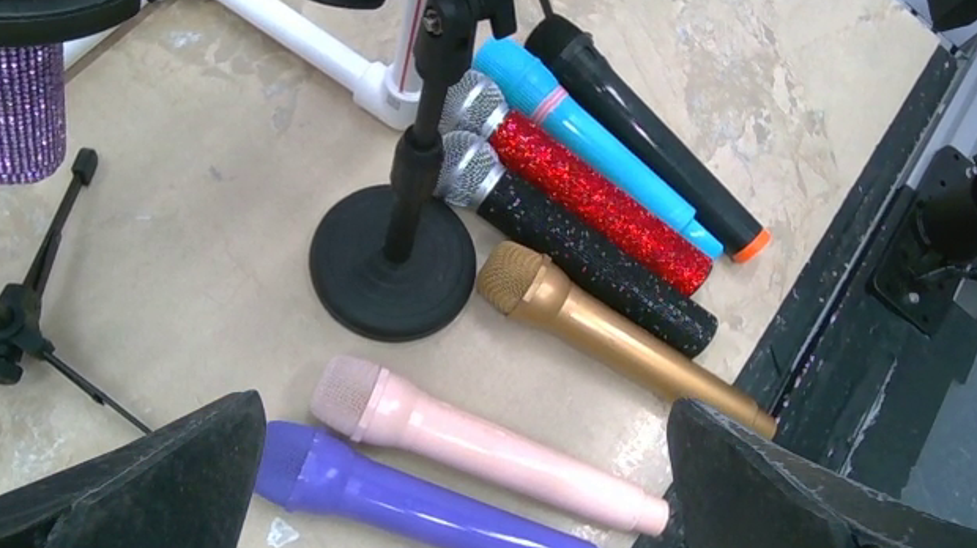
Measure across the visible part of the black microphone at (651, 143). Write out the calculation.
True size ~ 24.1 cm
Opposite edges: (540, 23), (754, 254)
Size in pixels = sqrt((754 - 540)**2 + (254 - 23)**2) = 315 px
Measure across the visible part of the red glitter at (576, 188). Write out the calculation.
True size ~ 18.2 cm
Opposite edges: (499, 128), (701, 284)
Size in pixels = sqrt((701 - 499)**2 + (284 - 128)**2) = 255 px
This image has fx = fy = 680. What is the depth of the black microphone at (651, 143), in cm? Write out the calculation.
Depth = focal length * true size / size in pixels = 680 * 24.1 / 315 = 52.0 cm
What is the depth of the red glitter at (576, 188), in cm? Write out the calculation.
Depth = focal length * true size / size in pixels = 680 * 18.2 / 255 = 48.5 cm
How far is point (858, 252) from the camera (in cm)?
58.2
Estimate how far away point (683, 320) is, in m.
0.473
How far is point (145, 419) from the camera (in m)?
0.392
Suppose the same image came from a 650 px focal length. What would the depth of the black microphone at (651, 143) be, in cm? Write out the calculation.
Depth = focal length * true size / size in pixels = 650 * 24.1 / 315 = 49.7 cm
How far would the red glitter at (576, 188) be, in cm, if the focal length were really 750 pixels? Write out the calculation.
Depth = focal length * true size / size in pixels = 750 * 18.2 / 255 = 53.5 cm
